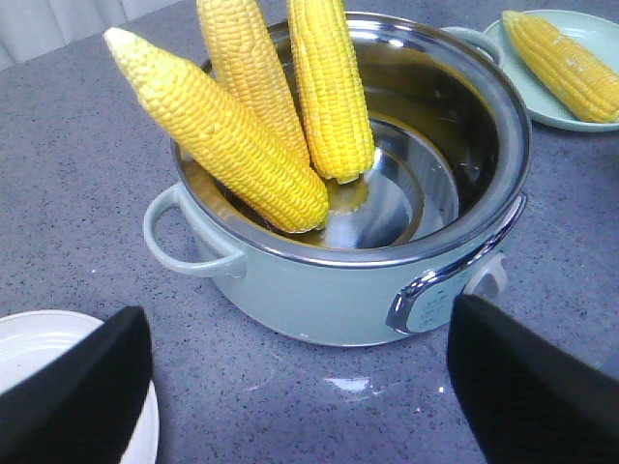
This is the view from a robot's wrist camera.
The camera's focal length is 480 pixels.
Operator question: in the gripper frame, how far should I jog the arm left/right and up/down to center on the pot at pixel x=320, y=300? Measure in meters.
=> Right: 0.015 meters / down: 0.084 meters.
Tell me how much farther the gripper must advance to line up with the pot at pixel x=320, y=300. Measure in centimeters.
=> ~14.5 centimeters.
